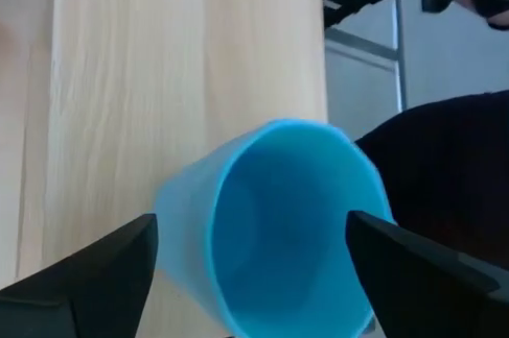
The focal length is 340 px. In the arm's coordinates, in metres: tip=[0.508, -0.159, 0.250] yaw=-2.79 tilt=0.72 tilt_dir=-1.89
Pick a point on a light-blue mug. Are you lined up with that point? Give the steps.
Light-blue mug: at (252, 207)
Where the gripper would land if lowered vertically: (149, 231)
Offset right in the image ≈ 0.065 m
Offset up in the image ≈ 0.015 m
Image right, in the arm's axes = (cos(yaw), sin(yaw)) = (cos(-2.79), sin(-2.79)) = (-0.939, -0.344)
Image up, in the arm's axes = (-sin(yaw), cos(yaw)) = (0.344, -0.939)
Move = offset right × image right + offset up × image up = 0.065 × (-0.939, -0.344) + 0.015 × (0.344, -0.939) = (-0.056, -0.036) m
New position = tip + move = (0.508, -0.159) + (-0.056, -0.036) = (0.452, -0.195) m
Length of the move = √((-0.056)² + (-0.036)²) = 0.067 m
Lined up (within 0.02 m)? 0.067 ≥ 0.02, so no
